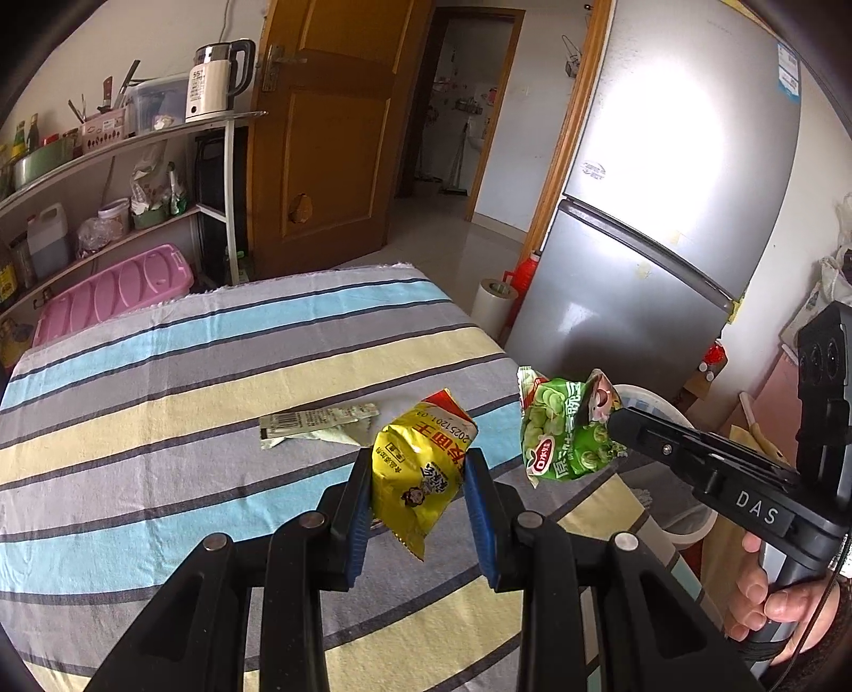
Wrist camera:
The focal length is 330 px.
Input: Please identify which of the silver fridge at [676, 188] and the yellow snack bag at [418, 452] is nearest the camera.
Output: yellow snack bag
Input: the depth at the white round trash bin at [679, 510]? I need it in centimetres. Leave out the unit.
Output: 33.3
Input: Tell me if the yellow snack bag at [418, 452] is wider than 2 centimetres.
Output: Yes
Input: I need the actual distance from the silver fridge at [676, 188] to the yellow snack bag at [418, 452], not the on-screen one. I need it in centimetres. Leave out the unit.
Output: 73.1
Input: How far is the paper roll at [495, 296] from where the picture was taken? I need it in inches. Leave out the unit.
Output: 38.4
